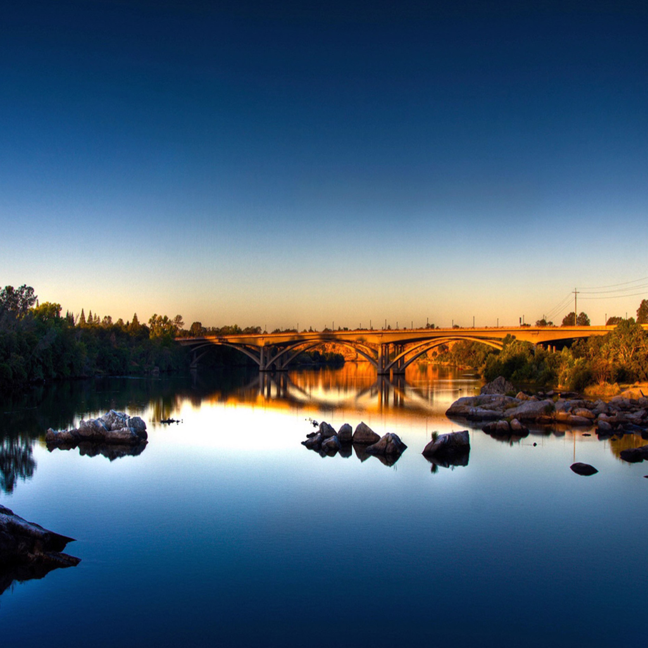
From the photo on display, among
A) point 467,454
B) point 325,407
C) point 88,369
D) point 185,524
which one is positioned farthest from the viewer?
point 88,369

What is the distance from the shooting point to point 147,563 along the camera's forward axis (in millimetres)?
13055

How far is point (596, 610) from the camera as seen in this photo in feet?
36.7

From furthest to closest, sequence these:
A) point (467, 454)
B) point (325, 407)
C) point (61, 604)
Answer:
point (325, 407), point (467, 454), point (61, 604)

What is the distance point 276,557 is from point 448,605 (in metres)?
4.33

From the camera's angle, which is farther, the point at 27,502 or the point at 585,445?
the point at 585,445

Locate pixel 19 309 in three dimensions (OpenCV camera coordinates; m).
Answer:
(-34.56, -1.62, 62.19)

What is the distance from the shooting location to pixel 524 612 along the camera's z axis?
11.0 m

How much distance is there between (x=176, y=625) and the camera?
10375mm

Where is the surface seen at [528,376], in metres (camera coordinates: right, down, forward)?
(21.45, 5.54, 57.44)

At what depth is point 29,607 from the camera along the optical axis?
10898 mm

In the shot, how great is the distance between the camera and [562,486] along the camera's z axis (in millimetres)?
20391

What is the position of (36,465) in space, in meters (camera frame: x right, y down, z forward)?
(-11.86, 5.83, 22.61)

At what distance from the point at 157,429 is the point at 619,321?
4598cm

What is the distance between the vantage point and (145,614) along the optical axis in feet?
35.2

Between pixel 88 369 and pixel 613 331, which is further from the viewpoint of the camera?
pixel 88 369

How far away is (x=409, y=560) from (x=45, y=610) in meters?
8.04

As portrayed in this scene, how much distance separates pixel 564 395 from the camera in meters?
46.0

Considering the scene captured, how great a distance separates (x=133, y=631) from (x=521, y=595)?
7.86 m

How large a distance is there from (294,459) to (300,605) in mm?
13091

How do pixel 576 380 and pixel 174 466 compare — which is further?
pixel 576 380

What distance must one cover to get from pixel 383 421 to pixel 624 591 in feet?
83.2

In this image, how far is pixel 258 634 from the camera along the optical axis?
10156 millimetres
